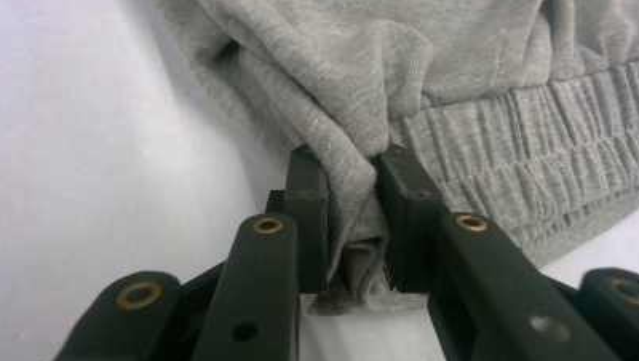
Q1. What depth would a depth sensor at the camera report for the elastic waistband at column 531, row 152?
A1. 4.0 inches.

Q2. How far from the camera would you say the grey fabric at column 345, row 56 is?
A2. 3.7 inches.

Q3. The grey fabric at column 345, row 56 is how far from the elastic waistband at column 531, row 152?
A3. 2.4 inches.

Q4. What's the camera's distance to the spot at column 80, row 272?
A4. 3.7 inches.

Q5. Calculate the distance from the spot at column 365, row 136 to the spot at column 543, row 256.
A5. 3.0 inches.

